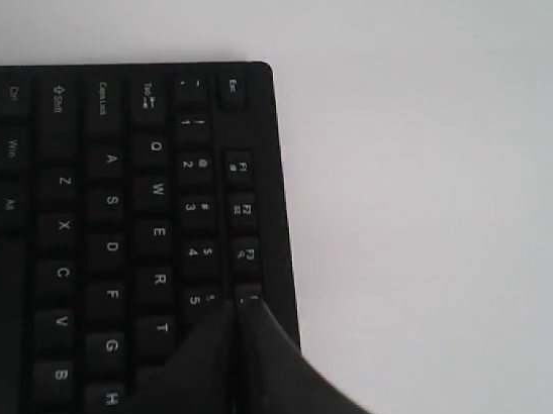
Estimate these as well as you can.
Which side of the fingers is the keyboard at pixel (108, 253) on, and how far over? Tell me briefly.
From here, 5.0 centimeters left.
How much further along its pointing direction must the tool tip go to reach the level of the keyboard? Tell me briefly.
Roughly 8.8 centimeters ahead of the tips.
